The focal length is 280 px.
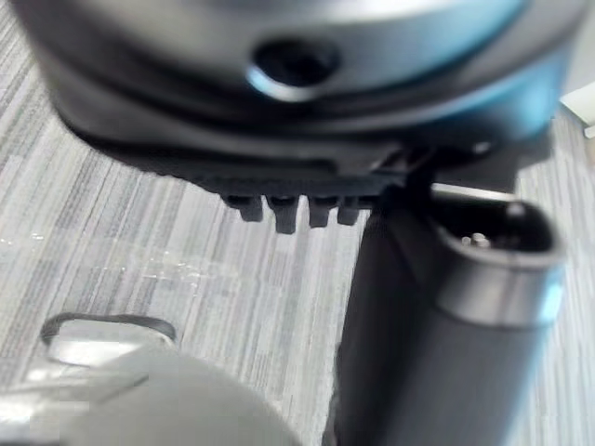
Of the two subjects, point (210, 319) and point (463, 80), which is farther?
point (210, 319)

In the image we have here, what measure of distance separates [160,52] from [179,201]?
0.59 meters

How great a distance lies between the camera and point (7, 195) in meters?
0.46

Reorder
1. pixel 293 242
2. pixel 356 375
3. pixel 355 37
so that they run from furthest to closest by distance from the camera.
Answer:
pixel 293 242
pixel 356 375
pixel 355 37

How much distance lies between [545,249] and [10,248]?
672 mm

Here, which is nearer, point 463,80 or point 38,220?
point 463,80

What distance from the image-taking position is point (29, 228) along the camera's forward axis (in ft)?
1.53

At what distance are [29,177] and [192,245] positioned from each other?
0.29 m

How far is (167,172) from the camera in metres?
0.06

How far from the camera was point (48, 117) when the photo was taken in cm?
50.5

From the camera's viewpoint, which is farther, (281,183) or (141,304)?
(141,304)

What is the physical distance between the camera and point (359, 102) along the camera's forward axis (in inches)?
1.78

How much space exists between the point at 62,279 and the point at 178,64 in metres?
0.60

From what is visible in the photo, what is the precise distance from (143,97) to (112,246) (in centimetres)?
58.1

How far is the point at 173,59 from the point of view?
41mm

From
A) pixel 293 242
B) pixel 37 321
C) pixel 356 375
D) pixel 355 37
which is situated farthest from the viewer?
pixel 293 242

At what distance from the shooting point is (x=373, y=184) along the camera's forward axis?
0.06 m

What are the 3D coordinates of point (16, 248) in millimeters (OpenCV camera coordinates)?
(-491, 11, 456)

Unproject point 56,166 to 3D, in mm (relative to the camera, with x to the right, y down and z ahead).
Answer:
(-458, -135, 496)

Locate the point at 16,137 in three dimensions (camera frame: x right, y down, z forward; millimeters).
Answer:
(-518, -183, 476)

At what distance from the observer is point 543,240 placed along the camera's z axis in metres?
0.05

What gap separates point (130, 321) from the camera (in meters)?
0.51

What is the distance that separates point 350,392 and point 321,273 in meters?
0.64
